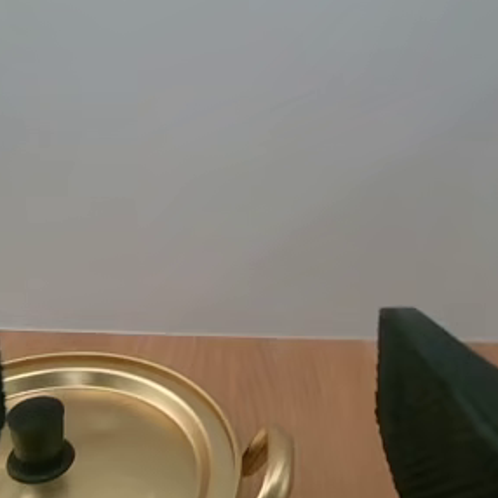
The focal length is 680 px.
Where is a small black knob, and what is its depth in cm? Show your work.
Position in the image: (42, 455)
Endpoints: (27, 401), (45, 480)
Apparent size = sqrt((45 - 27)**2 + (480 - 401)**2) = 81 px
Physical size ~ 3.1 cm
Depth = focal length * physical size / apparent size = 680 * 3.1 / 81 = 26.0 cm
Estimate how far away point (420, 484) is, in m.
0.094
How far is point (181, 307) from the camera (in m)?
0.514
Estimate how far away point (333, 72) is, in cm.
45.4
